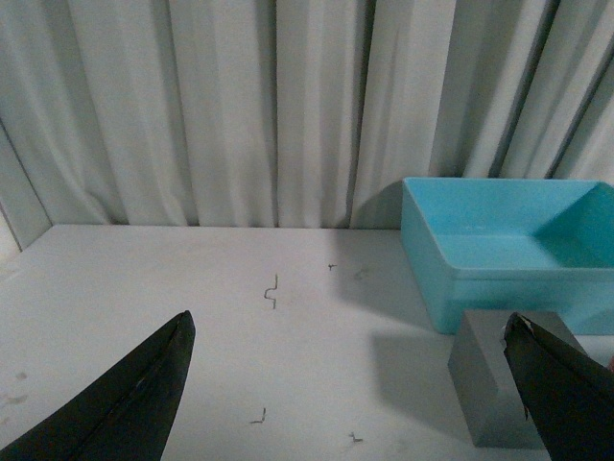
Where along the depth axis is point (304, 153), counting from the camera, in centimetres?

56.1cm

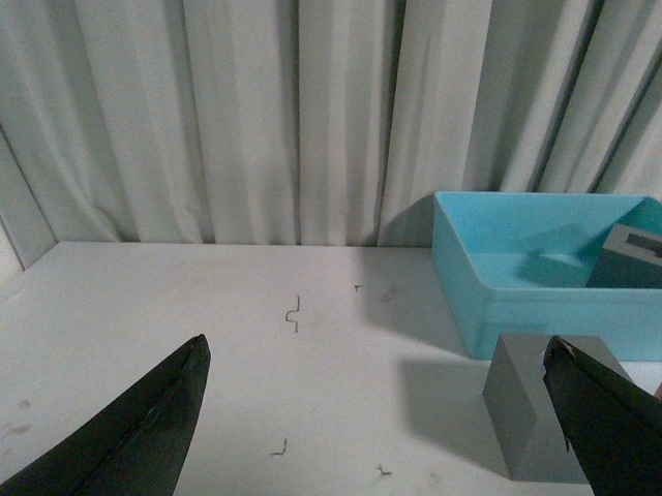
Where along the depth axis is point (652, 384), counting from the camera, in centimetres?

42.3cm

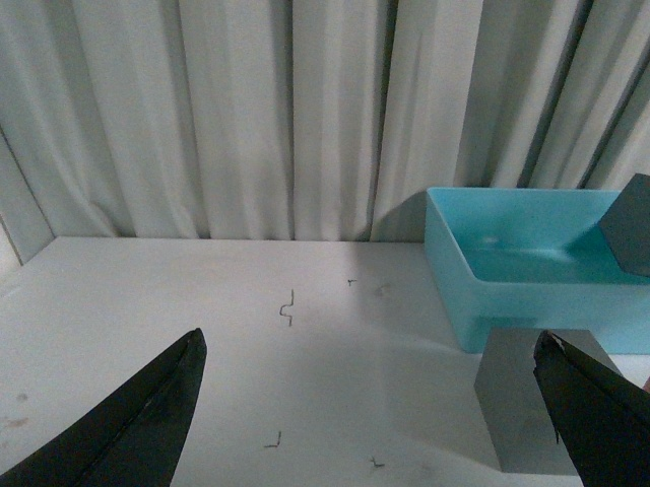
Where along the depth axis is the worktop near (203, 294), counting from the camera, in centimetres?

53.2cm

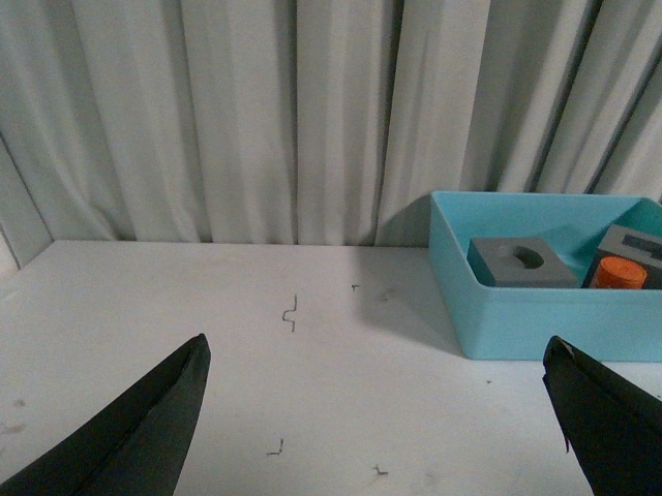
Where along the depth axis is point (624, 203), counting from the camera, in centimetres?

58.7cm

